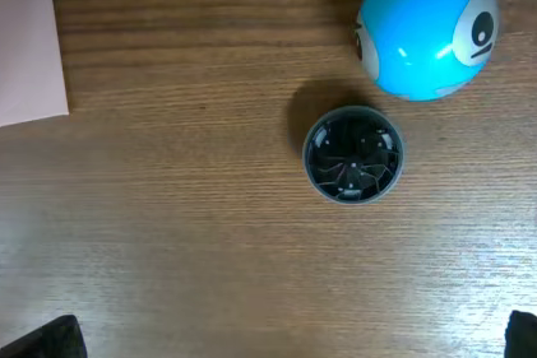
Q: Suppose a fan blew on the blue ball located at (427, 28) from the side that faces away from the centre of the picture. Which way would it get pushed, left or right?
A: left
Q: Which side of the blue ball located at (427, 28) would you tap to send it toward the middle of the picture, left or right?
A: right
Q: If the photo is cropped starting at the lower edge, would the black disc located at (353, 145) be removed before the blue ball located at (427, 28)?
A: yes
